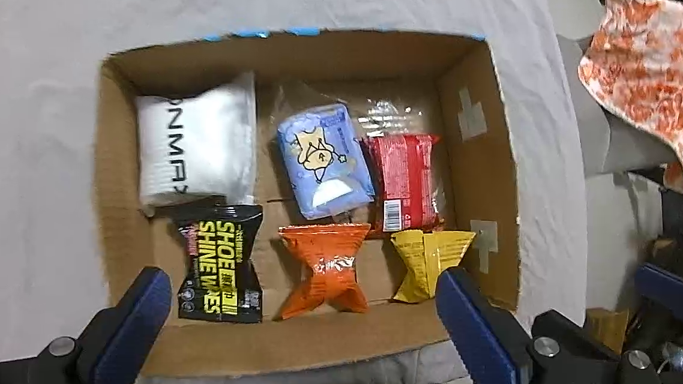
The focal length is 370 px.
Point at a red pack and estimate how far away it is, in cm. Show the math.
Location: (403, 179)
Edge pixels: (399, 133), (407, 230)
Span in the image = √((407 − 399)² + (230 − 133)²) = 97 px
True span ≈ 9.6 cm
Depth = focal length × true span / span in the image = 370 × 9.6 / 97 = 36.6 cm
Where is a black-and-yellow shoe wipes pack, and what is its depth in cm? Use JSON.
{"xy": [220, 272], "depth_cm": 32.9}
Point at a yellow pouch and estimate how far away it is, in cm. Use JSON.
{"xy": [424, 263], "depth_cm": 32.9}
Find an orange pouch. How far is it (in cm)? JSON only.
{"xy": [322, 275], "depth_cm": 31.7}
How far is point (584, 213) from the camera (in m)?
0.410
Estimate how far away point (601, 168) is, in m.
0.760
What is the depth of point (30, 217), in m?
0.339
